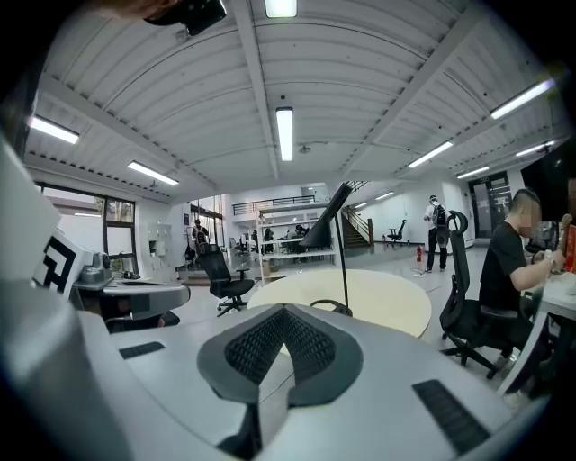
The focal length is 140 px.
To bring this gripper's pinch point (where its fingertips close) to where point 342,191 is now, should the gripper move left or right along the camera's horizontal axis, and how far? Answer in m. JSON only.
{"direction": "right", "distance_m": 0.209}

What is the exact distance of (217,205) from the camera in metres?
5.357

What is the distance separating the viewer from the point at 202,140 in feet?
6.246

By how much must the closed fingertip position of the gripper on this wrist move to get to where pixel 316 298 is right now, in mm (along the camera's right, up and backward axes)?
(199, -323, -663)

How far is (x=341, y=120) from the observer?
5.792 ft

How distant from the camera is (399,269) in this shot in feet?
9.196

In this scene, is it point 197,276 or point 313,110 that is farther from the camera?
point 197,276

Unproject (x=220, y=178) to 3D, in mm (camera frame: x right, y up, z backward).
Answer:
(-1807, 1612, -3468)

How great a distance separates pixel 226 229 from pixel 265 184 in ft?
9.321

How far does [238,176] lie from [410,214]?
614.8 centimetres

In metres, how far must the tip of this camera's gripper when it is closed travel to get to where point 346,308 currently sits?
0.513

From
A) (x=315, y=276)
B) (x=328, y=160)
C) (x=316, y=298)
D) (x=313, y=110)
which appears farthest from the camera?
(x=328, y=160)

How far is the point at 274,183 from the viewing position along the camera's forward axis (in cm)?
382.9

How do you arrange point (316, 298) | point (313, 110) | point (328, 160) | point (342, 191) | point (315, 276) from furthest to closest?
point (328, 160)
point (313, 110)
point (315, 276)
point (316, 298)
point (342, 191)

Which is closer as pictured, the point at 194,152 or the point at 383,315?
the point at 383,315

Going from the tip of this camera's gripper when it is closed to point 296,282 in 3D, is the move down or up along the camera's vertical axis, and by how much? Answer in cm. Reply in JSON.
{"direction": "down", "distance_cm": 31.2}

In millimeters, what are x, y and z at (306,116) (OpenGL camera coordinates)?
(342, 1862, -1716)

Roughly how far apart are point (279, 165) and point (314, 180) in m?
1.162

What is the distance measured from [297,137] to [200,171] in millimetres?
2427

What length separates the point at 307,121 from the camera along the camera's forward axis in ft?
5.938

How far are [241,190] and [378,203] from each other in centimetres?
552.2

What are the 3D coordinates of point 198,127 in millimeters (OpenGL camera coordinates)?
(-1332, 1687, -1577)

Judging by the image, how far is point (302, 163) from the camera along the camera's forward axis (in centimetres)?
322.3

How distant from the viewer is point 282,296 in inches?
32.53

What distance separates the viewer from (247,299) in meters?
2.508

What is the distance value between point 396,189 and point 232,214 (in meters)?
6.787
